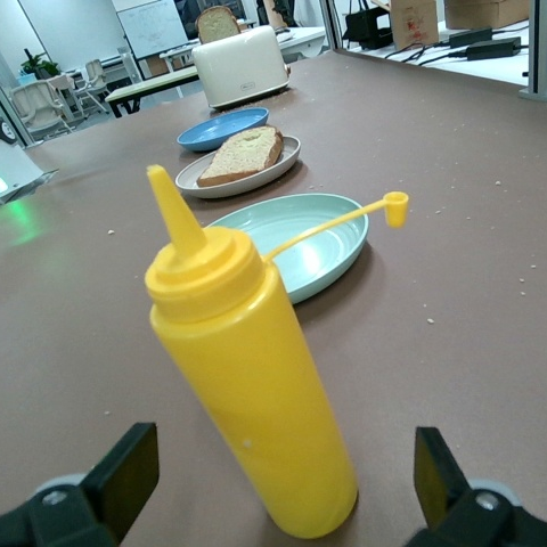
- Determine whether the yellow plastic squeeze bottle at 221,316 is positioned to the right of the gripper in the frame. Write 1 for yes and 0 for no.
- 0
